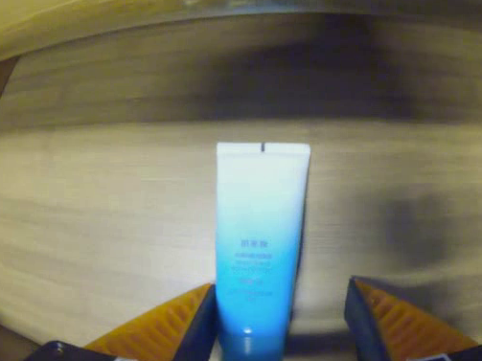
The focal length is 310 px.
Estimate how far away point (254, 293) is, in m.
0.126
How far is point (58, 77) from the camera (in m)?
0.190
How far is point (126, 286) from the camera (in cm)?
14.9
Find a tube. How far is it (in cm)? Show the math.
Pixel: (261, 246)
Edges: (215, 256), (300, 257)
Size in pixels = √((300 - 215)² + (257 - 256)²) = 85 px
Real size ≈ 3.6 cm
Distance = focal length × real size / size in pixels = 310 × 3.6 / 85 = 13.1 cm
